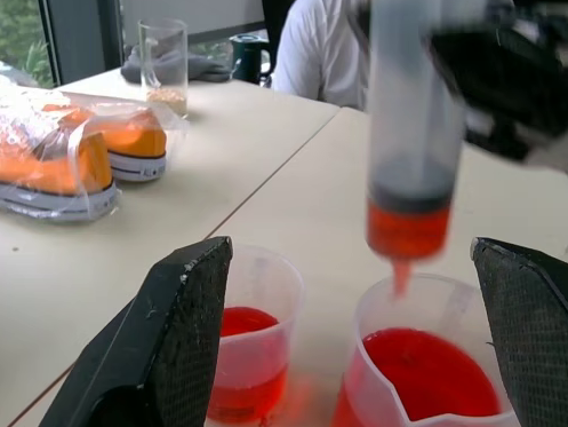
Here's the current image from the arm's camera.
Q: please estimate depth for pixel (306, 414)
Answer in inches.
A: I'd estimate 11.7in.
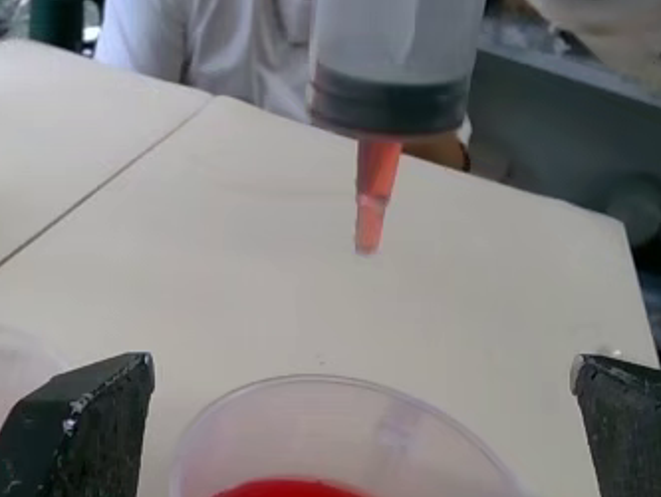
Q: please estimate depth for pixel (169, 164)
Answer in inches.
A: I'd estimate 23.5in.
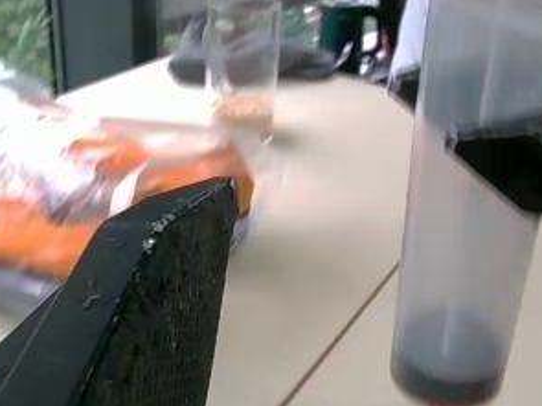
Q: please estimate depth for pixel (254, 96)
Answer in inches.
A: I'd estimate 26.0in.
